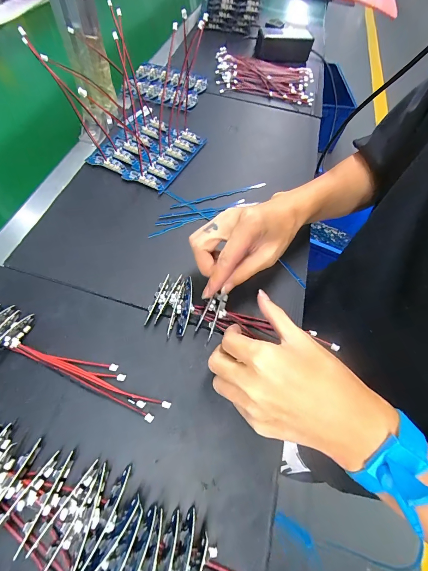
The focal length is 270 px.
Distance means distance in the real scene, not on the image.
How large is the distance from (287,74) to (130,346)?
64.1 cm

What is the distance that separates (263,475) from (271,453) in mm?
18

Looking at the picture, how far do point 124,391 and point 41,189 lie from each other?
0.316 meters

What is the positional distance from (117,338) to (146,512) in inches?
5.88

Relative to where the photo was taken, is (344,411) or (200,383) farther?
(200,383)

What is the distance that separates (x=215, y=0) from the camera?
0.599 meters

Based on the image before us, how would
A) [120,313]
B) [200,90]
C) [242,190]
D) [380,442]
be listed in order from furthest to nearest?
[200,90]
[242,190]
[120,313]
[380,442]

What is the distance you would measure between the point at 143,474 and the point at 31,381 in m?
0.139

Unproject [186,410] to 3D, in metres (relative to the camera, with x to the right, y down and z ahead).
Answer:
(-0.028, 0.119, 0.268)

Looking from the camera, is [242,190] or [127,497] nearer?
[127,497]

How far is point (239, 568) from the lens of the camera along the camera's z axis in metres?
0.226

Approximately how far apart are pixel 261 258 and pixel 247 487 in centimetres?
20.3

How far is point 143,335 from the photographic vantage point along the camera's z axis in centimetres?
29.5

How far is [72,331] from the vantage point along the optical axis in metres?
0.289

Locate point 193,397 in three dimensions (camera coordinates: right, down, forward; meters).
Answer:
(-0.022, 0.109, 0.274)

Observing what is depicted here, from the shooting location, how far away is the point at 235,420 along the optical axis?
0.267 meters

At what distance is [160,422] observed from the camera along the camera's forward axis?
0.260m

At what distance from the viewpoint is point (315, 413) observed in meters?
0.200

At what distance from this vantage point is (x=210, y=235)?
0.255 metres

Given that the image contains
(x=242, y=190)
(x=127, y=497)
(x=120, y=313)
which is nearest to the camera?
(x=127, y=497)

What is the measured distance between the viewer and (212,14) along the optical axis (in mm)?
627

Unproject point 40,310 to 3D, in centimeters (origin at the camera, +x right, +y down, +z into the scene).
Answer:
(-19.5, 2.6, 29.2)

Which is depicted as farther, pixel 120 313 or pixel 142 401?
pixel 120 313
